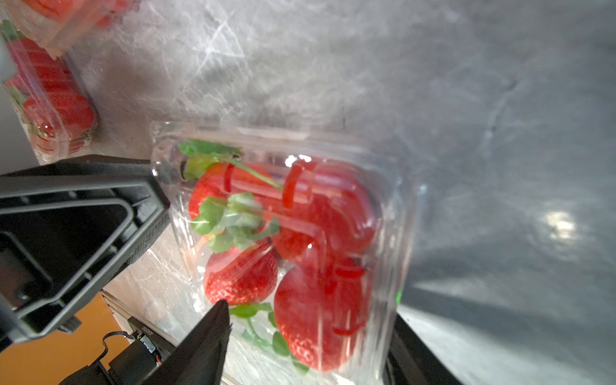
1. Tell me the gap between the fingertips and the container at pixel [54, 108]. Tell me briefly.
0.234 m away.
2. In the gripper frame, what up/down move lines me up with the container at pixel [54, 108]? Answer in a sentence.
Shift 0.064 m up.
